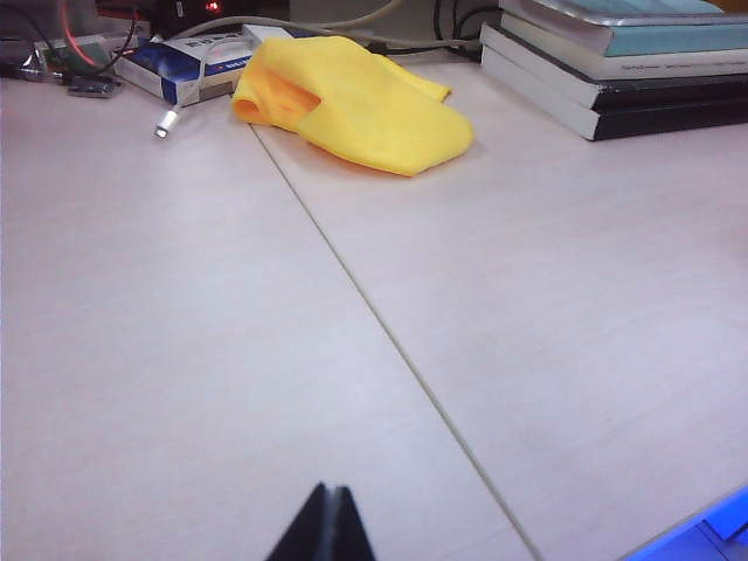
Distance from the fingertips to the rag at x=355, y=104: 39.7 cm.
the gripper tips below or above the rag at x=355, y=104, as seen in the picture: Below.
